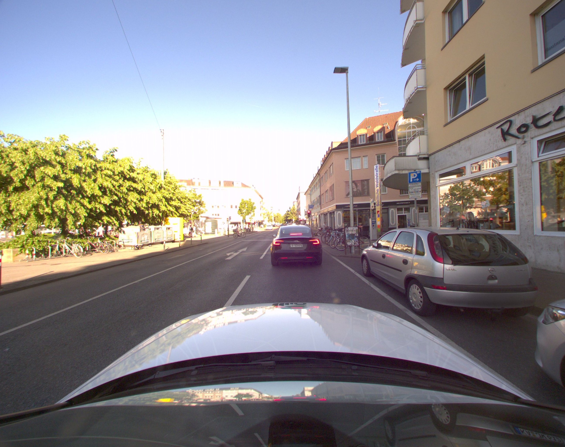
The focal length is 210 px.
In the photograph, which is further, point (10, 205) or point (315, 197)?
point (315, 197)

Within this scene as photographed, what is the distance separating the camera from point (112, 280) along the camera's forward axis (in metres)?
6.50

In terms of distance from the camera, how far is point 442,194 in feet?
30.7

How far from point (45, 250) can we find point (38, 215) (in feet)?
6.05

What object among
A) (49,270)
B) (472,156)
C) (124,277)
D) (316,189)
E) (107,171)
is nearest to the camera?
(124,277)

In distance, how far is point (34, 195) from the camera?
33.7 ft

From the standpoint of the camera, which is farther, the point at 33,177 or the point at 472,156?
the point at 33,177

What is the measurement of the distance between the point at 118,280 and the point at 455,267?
330 inches

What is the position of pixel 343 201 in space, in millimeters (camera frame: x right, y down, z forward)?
(7599, -2765, 28199)

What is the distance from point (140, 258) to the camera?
36.6 ft

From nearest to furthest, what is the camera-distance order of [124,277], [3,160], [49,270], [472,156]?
[124,277] < [472,156] < [49,270] < [3,160]

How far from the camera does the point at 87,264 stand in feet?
31.1

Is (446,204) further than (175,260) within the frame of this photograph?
No

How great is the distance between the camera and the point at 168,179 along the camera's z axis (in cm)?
2072

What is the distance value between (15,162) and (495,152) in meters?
19.6

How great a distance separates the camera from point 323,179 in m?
37.2

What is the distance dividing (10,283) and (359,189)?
28257mm

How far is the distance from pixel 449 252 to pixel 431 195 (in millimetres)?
7529

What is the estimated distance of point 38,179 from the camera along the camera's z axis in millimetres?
11713

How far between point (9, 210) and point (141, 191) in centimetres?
721

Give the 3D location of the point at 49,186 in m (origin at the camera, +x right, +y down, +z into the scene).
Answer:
(-12.67, -1.87, 11.30)

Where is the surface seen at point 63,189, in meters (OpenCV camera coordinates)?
(-12.48, -1.80, 11.85)

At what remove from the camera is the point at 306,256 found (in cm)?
702
